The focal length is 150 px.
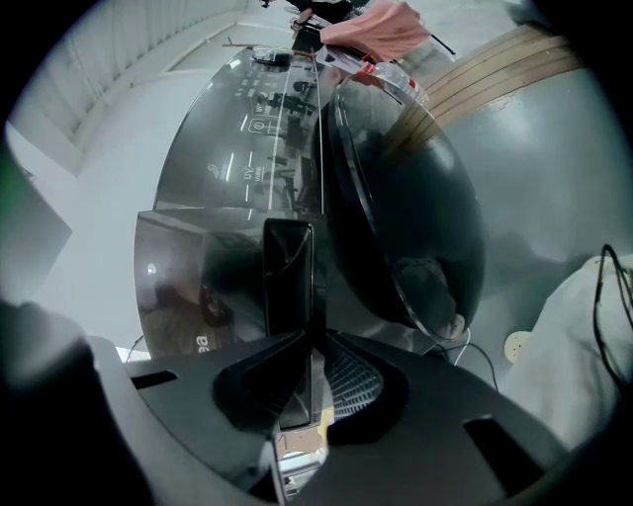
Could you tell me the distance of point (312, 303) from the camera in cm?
10.4

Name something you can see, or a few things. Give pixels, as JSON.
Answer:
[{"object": "detergent drawer", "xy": [290, 277]}]

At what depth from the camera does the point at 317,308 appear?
104 millimetres

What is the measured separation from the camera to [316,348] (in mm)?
102

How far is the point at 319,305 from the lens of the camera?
10.4 centimetres
